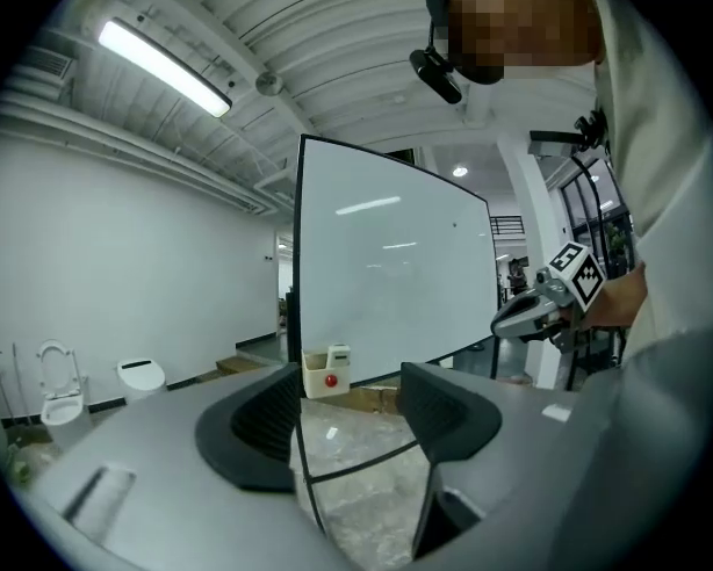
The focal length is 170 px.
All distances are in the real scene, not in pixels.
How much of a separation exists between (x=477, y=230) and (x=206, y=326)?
10.022 ft

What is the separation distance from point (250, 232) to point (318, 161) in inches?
110.18

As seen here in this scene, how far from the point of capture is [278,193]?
2325 mm

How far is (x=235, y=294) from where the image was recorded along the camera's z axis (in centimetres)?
239.8

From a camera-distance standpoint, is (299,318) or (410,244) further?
(410,244)

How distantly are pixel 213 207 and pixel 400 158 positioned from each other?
103.44 inches

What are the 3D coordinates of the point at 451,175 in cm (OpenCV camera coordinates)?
(181.6, -208.4, 278.9)

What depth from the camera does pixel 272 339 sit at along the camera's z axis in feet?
9.893

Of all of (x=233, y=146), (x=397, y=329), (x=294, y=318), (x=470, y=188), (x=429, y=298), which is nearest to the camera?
(x=294, y=318)

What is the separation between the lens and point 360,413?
147.5cm

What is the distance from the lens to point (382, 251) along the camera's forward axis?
0.620m

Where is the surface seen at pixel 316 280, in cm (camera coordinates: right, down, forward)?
(-12.1, -1.6, 51.9)

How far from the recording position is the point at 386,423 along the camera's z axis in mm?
1332

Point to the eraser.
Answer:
[338,359]

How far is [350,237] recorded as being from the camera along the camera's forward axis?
1.870 ft

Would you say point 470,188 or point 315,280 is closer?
point 315,280

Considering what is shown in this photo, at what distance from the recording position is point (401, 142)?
4.872 feet

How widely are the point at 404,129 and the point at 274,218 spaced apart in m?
2.852
